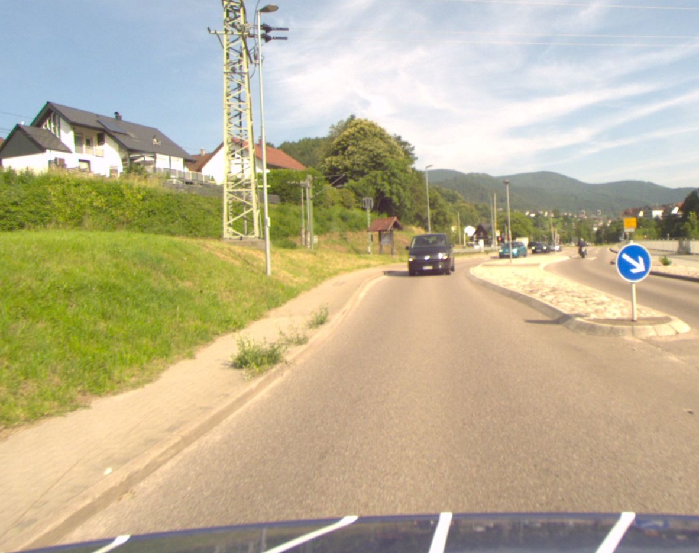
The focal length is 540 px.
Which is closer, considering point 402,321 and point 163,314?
point 163,314

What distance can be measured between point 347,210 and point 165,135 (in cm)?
2340

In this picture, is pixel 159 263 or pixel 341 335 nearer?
pixel 341 335

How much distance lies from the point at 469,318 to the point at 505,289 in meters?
4.41

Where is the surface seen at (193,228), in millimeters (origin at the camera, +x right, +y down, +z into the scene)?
(-11586, -3874, 44878)

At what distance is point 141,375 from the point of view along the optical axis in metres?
7.18

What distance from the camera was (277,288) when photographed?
1535 centimetres

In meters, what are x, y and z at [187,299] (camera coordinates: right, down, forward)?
(-2.83, 0.38, 10.67)

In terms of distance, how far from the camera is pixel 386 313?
41.8ft

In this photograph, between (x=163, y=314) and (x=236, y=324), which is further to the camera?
(x=236, y=324)

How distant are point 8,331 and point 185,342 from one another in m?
2.33

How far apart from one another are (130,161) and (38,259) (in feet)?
179

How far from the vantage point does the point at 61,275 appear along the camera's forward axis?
9.52 m

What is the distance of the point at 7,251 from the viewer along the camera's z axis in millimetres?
10115

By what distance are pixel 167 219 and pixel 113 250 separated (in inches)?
1311

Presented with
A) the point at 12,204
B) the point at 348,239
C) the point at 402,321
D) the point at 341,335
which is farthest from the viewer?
the point at 348,239

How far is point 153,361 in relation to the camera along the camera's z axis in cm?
768

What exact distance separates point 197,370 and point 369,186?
7041 centimetres

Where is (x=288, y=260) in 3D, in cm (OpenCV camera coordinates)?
(-222, -71, 2301)

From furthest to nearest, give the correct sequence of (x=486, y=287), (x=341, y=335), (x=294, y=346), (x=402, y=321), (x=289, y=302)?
(x=486, y=287)
(x=289, y=302)
(x=402, y=321)
(x=341, y=335)
(x=294, y=346)

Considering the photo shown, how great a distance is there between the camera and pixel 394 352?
839 cm

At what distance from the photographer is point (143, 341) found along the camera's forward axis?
794 centimetres

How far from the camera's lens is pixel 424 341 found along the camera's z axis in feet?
29.8
